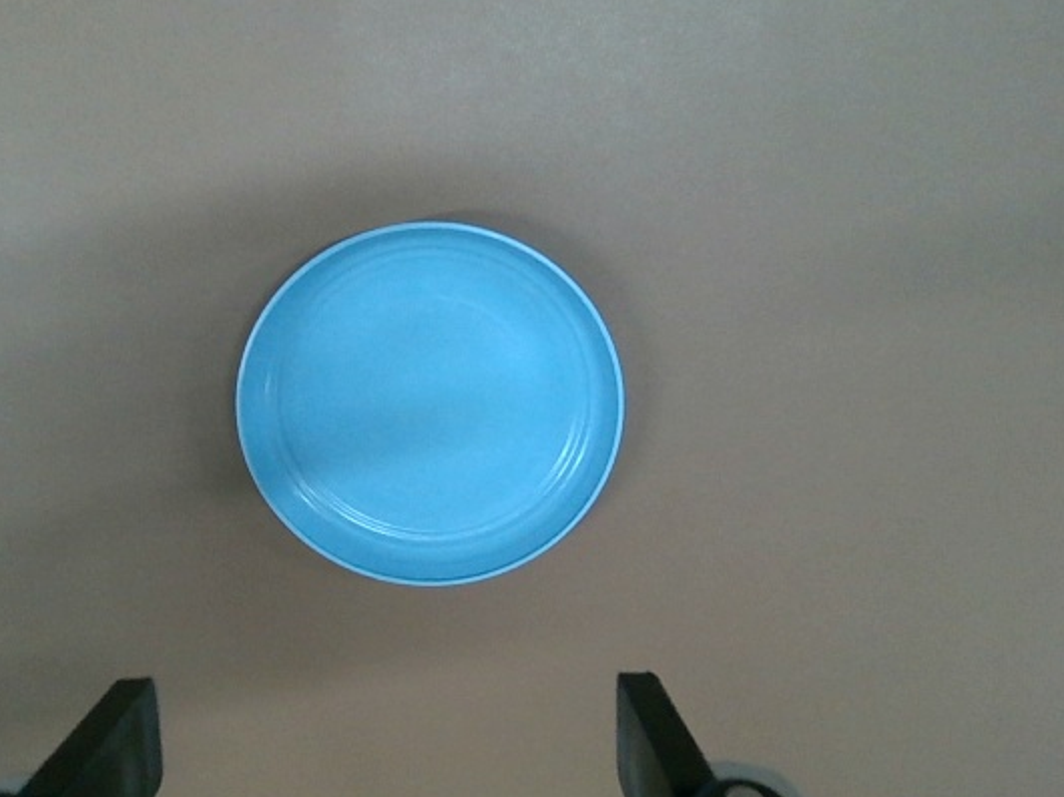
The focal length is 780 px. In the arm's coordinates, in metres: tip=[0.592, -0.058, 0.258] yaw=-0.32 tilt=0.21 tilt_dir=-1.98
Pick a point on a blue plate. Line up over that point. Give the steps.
Blue plate: at (430, 402)
Going straight down, the gripper lands at: (424, 358)
Offset right in the image ≈ 0.003 m
Offset up in the image ≈ -0.024 m
Image right, in the arm's axes = (cos(yaw), sin(yaw)) = (cos(-0.32), sin(-0.32)) = (0.949, -0.315)
Image up, in the arm's axes = (-sin(yaw), cos(yaw)) = (0.315, 0.949)
Move = offset right × image right + offset up × image up = 0.003 × (0.949, -0.315) + (-0.024) × (0.315, 0.949) = (-0.005, -0.024) m
New position = tip + move = (0.592, -0.058) + (-0.005, -0.024) = (0.587, -0.082) m
Distance to move = √((-0.005)² + (-0.024)²) = 0.025 m
Lined up to begin with (within 0.02 m)? 0.025 ≥ 0.02, so no
